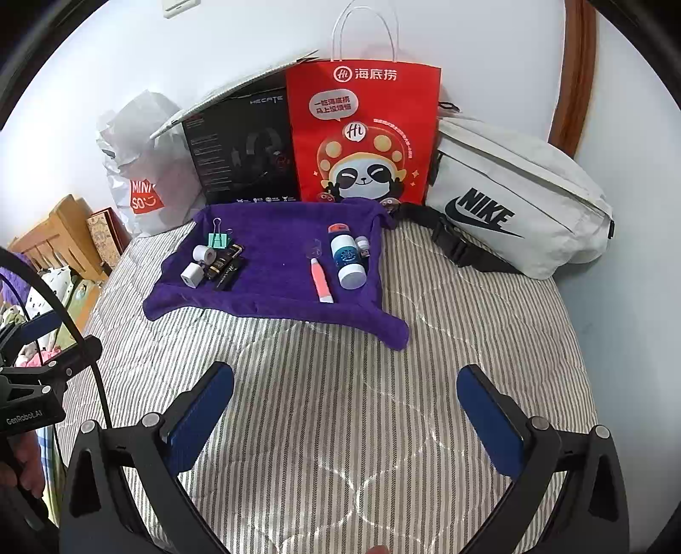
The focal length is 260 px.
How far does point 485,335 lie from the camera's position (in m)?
0.312

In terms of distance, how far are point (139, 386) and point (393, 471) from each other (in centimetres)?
35.0

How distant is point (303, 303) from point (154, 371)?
0.244 m

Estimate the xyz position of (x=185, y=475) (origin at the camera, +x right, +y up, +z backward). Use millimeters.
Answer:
(-187, -216, -202)

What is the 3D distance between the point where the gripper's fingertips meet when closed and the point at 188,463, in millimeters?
90

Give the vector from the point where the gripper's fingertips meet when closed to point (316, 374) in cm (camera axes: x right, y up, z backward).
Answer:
(-3.5, -6.2, -16.1)

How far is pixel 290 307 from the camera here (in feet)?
1.015

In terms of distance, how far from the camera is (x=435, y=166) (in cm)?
40.1

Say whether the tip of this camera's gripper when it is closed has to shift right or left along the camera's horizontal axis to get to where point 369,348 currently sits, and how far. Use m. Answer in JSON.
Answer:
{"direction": "right", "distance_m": 0.027}

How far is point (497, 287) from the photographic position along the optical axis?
0.361m

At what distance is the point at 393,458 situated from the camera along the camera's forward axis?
227mm

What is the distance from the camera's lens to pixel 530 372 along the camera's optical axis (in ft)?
0.888

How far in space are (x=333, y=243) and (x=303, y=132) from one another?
19.5cm

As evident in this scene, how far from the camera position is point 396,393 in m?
0.272

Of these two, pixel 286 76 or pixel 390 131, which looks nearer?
pixel 286 76

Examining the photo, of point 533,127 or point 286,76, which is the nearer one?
point 286,76

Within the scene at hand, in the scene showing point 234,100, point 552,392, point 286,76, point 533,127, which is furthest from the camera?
point 533,127

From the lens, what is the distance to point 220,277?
0.369 meters

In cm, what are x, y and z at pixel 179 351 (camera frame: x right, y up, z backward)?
(-23.4, -8.7, -30.7)

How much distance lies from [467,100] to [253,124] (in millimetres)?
410

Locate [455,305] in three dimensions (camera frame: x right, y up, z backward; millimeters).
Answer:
(153, -23, -343)

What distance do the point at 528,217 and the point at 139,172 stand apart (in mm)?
649

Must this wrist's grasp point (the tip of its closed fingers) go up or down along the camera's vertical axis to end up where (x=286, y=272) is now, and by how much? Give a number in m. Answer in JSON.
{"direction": "up", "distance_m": 0.062}

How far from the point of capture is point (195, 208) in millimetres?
486

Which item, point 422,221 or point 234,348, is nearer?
point 234,348

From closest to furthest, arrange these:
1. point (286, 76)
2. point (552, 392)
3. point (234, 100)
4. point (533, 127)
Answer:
point (552, 392) < point (286, 76) < point (234, 100) < point (533, 127)

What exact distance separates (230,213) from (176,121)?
0.214m
